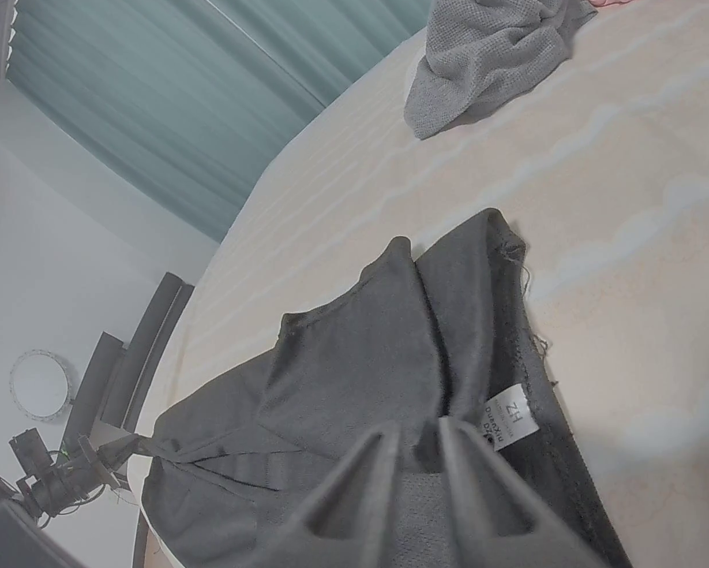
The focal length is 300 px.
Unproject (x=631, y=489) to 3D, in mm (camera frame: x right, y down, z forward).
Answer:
(82, 68, 57)

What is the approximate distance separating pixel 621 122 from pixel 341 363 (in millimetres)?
228

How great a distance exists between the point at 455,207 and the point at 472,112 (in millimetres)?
114

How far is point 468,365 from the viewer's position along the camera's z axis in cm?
11.7

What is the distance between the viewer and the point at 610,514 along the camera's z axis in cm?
5.9

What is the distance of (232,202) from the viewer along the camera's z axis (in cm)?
220.7

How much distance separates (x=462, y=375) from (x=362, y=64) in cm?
156.2

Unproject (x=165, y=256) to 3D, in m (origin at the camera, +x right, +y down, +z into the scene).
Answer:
(-1.539, -0.204, 2.272)

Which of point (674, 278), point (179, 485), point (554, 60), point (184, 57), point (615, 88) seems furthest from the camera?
point (184, 57)

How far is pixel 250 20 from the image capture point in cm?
113.9

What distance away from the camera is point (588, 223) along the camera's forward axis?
11.1 centimetres

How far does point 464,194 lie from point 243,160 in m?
1.998

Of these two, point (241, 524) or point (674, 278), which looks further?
point (241, 524)

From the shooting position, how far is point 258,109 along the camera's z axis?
5.055ft

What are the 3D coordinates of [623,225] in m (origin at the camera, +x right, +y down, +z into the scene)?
(0.116, -0.025, 0.096)

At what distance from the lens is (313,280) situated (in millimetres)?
300

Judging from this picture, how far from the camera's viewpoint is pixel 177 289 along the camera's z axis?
2.237m

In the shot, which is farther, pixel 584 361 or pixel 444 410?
pixel 444 410

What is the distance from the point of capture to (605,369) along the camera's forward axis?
0.082 meters

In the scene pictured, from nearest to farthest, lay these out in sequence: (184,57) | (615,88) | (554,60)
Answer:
(615,88) → (554,60) → (184,57)

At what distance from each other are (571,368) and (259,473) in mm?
222

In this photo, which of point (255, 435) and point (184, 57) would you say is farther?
point (184, 57)

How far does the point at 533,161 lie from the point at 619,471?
16.9cm
